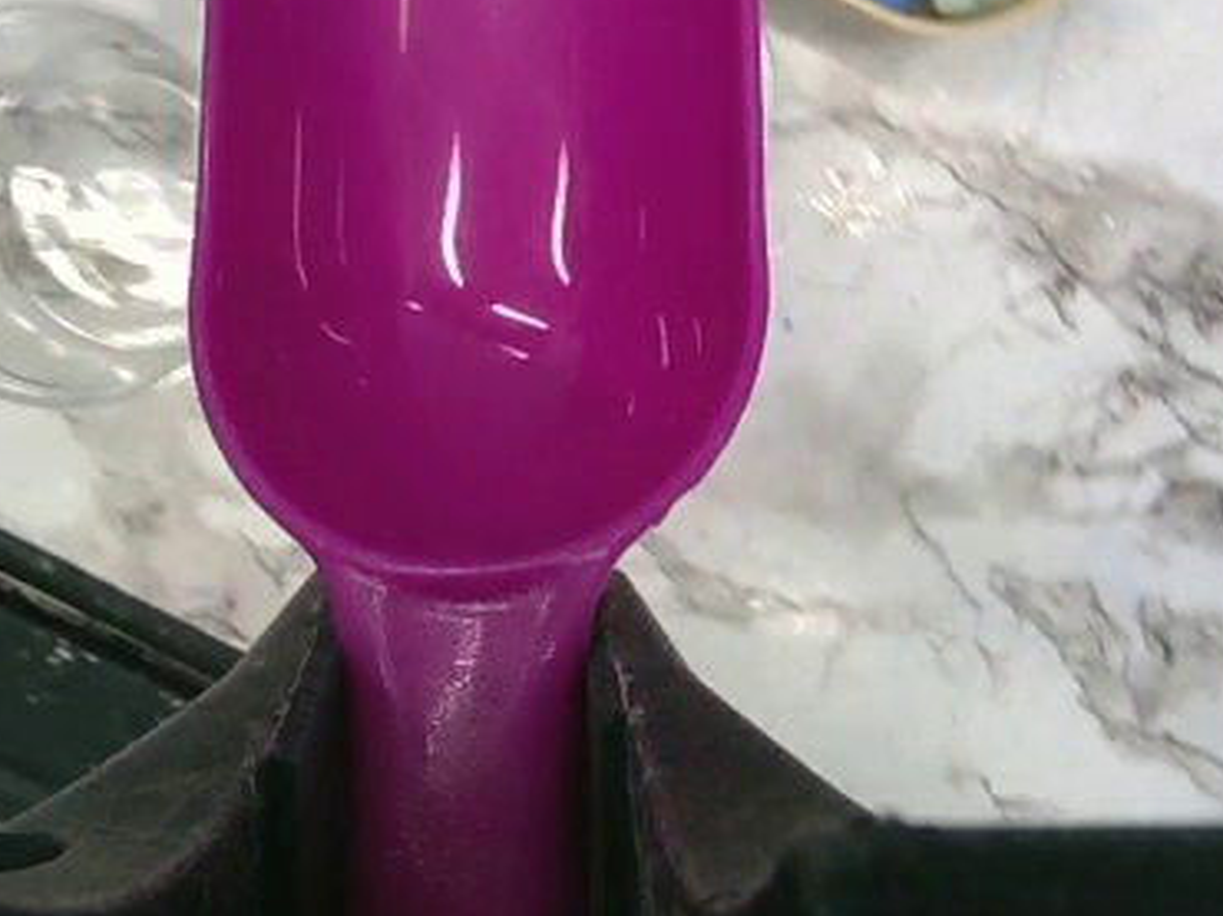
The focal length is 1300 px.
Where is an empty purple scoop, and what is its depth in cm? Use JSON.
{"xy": [480, 127], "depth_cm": 14.7}
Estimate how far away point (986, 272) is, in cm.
32.3
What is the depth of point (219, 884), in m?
0.07
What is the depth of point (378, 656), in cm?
11.5
